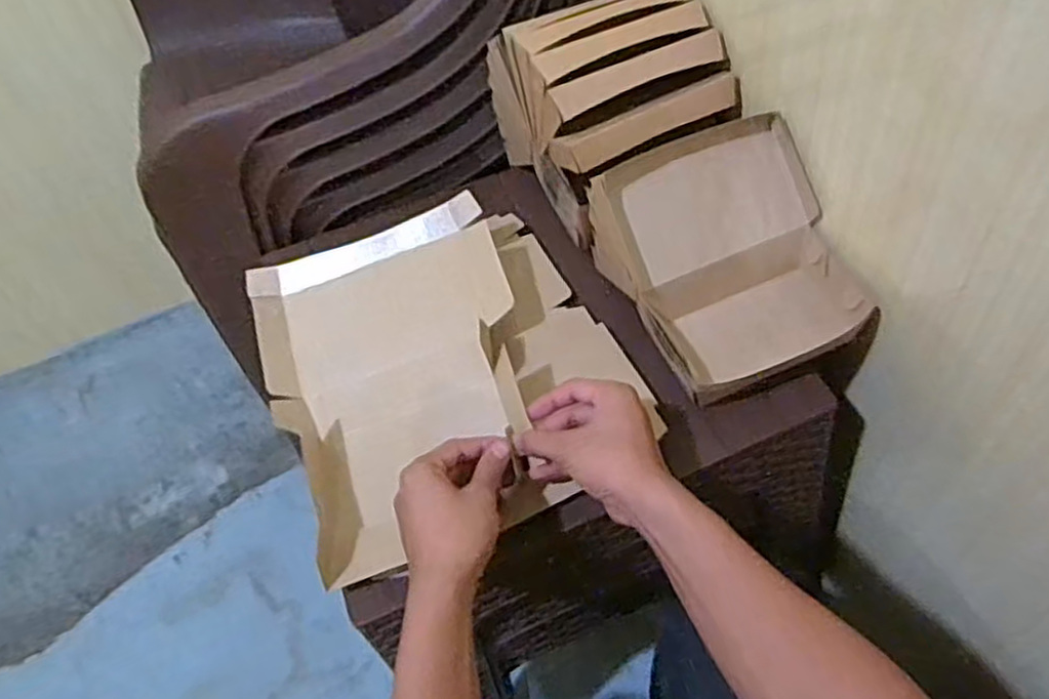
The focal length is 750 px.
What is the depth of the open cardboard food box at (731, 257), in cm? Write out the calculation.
Edges: (670, 142), (783, 372)
Real size: about 23.3 cm
Size in pixels = sqrt((783 - 670)^2 + (372 - 142)^2) = 256 px
Distance = focal length * real size / size in pixels = 750 * 23.3 / 256 = 68.3 cm
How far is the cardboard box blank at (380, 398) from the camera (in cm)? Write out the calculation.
Edges: (305, 255), (399, 567)
Real size: about 28.7 cm
Size in pixels = sqrt((399 - 305)^2 + (567 - 255)^2) = 326 px
Distance = focal length * real size / size in pixels = 750 * 28.7 / 326 = 66.0 cm
